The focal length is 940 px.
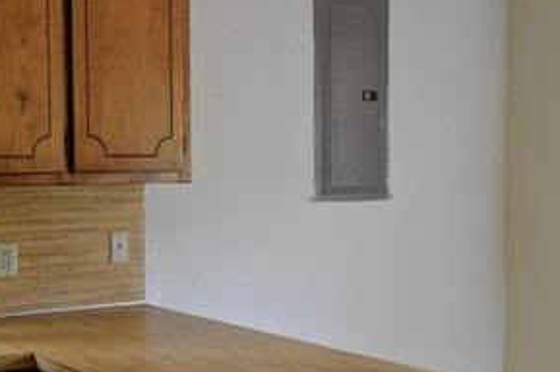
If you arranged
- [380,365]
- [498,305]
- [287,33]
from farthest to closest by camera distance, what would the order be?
[498,305]
[287,33]
[380,365]

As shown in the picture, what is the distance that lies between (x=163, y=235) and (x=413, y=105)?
1.29m

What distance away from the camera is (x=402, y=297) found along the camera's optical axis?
156 inches

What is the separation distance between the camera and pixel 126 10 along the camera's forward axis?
284 centimetres

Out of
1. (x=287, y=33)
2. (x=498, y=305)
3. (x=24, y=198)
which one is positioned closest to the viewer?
(x=24, y=198)

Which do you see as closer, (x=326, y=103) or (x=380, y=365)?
(x=380, y=365)

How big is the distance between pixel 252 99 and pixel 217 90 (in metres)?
0.15

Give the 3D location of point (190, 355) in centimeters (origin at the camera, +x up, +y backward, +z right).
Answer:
(-43, -234, -22)

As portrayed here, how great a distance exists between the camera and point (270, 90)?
3.52m

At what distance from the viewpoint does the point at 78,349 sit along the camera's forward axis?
2399 millimetres

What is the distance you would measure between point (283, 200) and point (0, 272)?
3.70 feet

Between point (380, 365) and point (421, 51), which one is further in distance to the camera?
point (421, 51)

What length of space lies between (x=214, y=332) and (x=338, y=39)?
148 centimetres

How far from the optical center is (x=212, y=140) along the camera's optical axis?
3383 millimetres

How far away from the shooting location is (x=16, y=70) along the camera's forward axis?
2.64m

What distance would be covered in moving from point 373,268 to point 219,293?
2.45 feet

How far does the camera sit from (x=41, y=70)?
8.81 ft

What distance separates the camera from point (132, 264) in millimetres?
3195

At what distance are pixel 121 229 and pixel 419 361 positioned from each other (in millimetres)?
1536

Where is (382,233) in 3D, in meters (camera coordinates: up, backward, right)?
(-0.19, -3.88, 0.41)

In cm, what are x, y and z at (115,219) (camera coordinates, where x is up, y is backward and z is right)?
(-12, -316, -56)

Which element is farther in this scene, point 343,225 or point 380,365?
point 343,225

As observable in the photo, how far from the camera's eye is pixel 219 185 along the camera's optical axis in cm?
340
